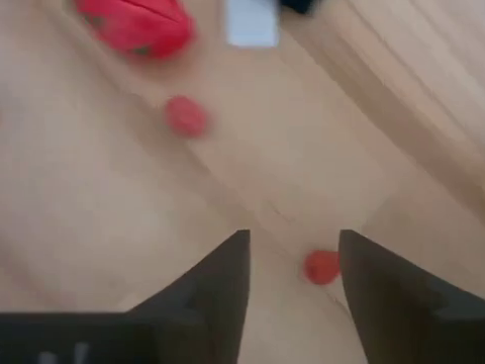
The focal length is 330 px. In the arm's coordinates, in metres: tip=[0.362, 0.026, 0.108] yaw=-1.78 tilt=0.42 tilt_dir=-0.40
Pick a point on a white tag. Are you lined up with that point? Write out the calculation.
White tag: at (252, 28)
Spot straight below the gripper: (268, 218)
Offset right in the picture ≈ -0.013 m
Offset up in the picture ≈ 0.135 m
Picture right, in the arm's axes = (cos(yaw), sin(yaw)) = (cos(-1.78), sin(-1.78)) = (-0.208, -0.978)
Picture up, in the arm's axes = (-sin(yaw), cos(yaw)) = (0.978, -0.208)
Move = offset right * picture right + offset up * picture up = -0.013 * (-0.208, -0.978) + 0.135 * (0.978, -0.208) = (0.135, -0.015) m
Target = tip + move = (0.362, 0.026) + (0.135, -0.015) = (0.497, 0.011) m
Distance to move = sqrt(0.135^2 + (-0.015)^2) = 0.136 m
Lined up (within 0.02 m)? 0.136 >= 0.02, so no
